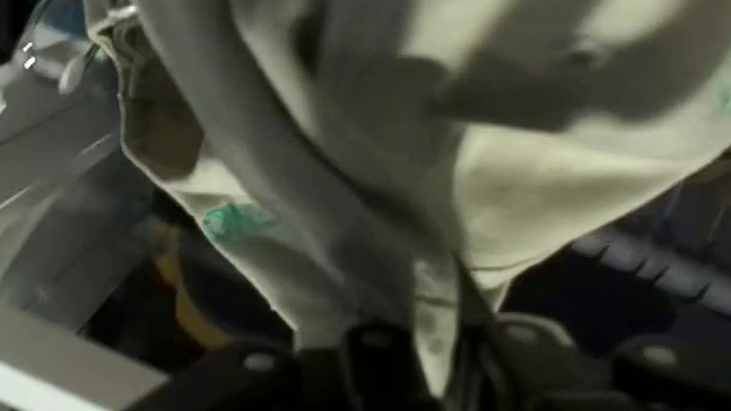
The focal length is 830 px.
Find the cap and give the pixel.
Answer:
(359, 49)

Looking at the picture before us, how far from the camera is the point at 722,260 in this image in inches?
22.40

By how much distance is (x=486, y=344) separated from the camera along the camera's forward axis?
12.8 centimetres

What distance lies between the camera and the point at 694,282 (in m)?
0.568

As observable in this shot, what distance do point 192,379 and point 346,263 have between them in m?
0.043

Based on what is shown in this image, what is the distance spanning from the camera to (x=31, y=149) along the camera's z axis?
481 millimetres

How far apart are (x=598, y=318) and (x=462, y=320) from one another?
0.512 m

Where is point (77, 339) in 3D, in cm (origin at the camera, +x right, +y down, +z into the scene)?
(-12.2, 5.7, 33.8)

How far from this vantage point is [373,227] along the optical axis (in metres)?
0.145

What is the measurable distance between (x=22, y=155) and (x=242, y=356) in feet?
1.303

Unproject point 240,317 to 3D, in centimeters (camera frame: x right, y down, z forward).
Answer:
(-8.0, 7.1, 51.9)

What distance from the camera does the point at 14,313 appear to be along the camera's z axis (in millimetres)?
336

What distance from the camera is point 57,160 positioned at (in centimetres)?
48.3

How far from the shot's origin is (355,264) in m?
0.148
